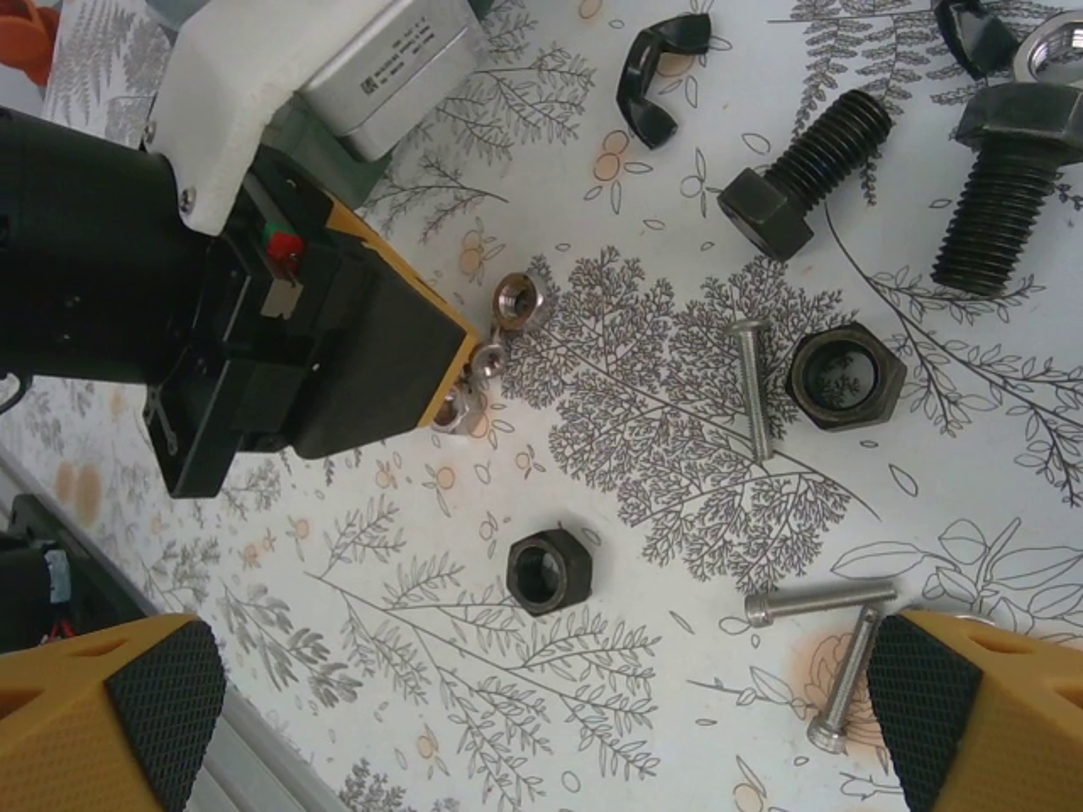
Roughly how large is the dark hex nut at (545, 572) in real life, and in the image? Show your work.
Actual span: about 2.7 cm
Opposite edges: (508, 584), (592, 557)
Span in the image = sqrt((592 - 508)^2 + (584 - 557)^2) = 88 px
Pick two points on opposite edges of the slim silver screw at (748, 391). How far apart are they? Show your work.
Actual span: about 3.0 cm
Opposite edges: (747, 320), (750, 437)
Span in the image = sqrt((750 - 747)^2 + (437 - 320)^2) = 117 px
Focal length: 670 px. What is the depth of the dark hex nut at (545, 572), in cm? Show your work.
Depth = focal length * actual span / span in the image = 670 * 2.7 / 88 = 20.6 cm
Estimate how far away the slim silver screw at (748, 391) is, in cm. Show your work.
Depth = focal length * actual span / span in the image = 670 * 3.0 / 117 = 17.2 cm
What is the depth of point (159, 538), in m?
0.366
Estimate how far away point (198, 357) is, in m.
0.152
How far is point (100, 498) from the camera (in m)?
0.416
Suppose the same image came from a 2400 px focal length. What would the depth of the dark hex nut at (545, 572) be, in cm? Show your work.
Depth = focal length * actual span / span in the image = 2400 * 2.7 / 88 = 73.6 cm
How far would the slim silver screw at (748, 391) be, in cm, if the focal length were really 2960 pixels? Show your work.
Depth = focal length * actual span / span in the image = 2960 * 3.0 / 117 = 75.9 cm
